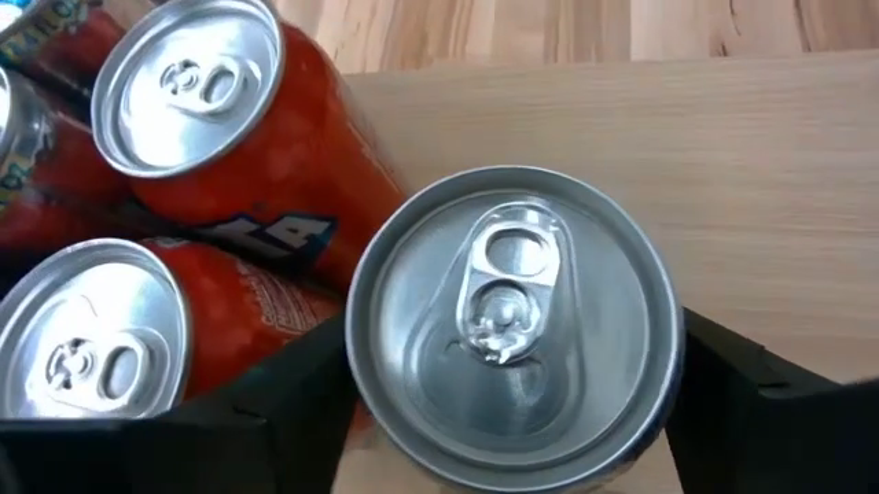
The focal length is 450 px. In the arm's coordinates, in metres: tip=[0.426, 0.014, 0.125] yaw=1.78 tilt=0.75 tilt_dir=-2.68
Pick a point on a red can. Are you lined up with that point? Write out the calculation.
Red can: pixel (62, 33)
Where the gripper would land if lowered vertically: (483, 328)
Offset right in the picture ≈ -0.105 m
Offset up in the picture ≈ 0.077 m
Picture right, in the arm's axes = (cos(yaw), sin(yaw)) = (cos(1.78), sin(1.78)) = (-0.208, 0.978)
Picture up, in the arm's axes = (-sin(yaw), cos(yaw)) = (-0.978, -0.208)
Move = offset right * picture right + offset up * picture up = -0.105 * (-0.208, 0.978) + 0.077 * (-0.978, -0.208) = (-0.053, -0.119) m
Goal = tip + move = (0.426, 0.014) + (-0.053, -0.119) = (0.373, -0.105) m
Length of the move = sqrt((-0.053)^2 + (-0.119)^2) = 0.130 m
Lined up (within 0.02 m)? 0.130 >= 0.02, so no
